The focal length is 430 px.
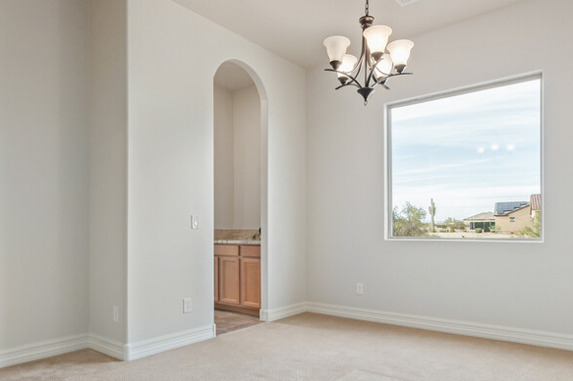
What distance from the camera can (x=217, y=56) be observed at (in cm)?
444

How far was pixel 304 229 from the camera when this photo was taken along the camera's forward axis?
5356 mm

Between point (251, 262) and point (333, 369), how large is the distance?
2196 mm

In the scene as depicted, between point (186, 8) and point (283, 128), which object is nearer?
point (186, 8)

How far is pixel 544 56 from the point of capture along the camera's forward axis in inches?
152

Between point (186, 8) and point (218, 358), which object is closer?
point (218, 358)

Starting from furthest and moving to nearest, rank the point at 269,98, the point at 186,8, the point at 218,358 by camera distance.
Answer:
the point at 269,98 → the point at 186,8 → the point at 218,358

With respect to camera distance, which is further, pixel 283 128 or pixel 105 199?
pixel 283 128

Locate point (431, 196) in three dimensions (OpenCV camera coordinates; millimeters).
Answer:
(1533, 76, 4532)

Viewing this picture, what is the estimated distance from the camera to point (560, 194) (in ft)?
12.0

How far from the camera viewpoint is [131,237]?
351 centimetres

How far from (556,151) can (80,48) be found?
4236 millimetres

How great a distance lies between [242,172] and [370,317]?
10.1 ft

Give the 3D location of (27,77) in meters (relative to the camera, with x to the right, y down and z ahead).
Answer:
(-2.07, -0.89, 3.61)

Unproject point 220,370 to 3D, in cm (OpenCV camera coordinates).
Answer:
(-48, 133, 310)

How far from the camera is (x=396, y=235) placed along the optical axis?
4.75 m

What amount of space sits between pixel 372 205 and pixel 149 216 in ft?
7.92

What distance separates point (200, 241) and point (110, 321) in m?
1.04

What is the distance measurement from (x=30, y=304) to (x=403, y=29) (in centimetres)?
425

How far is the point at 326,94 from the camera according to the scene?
533 cm

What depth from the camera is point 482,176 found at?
4.22 meters

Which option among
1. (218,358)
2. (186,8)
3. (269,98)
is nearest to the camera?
(218,358)

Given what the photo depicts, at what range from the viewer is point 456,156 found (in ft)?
14.5
